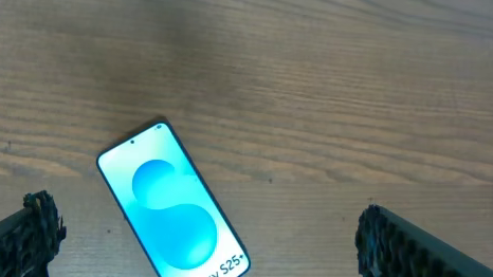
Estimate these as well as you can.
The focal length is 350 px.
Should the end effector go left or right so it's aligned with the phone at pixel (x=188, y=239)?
It's left for the phone at pixel (x=188, y=239).
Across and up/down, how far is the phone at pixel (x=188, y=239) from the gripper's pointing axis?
It's 17 millimetres to the left and 170 millimetres down.
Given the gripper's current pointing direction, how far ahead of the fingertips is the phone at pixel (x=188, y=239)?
Approximately 150 millimetres.
